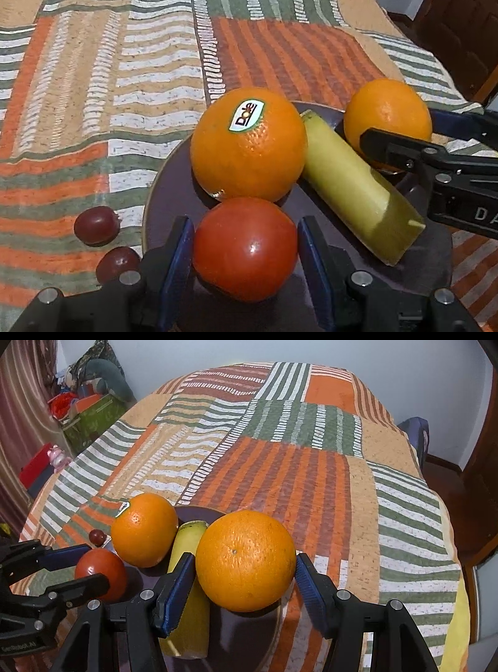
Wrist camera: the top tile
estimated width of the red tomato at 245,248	0.044 meters
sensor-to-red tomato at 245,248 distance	0.105 meters
